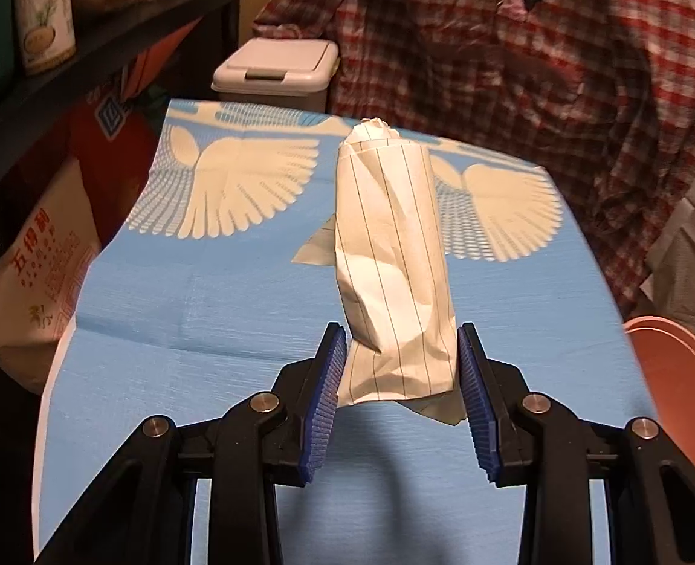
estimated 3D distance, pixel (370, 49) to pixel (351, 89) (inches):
4
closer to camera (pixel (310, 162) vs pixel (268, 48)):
pixel (310, 162)
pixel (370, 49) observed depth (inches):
25
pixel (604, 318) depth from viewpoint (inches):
11
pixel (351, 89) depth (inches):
26
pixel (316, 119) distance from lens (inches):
16
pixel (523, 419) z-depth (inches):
3
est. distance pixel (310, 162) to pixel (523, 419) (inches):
14
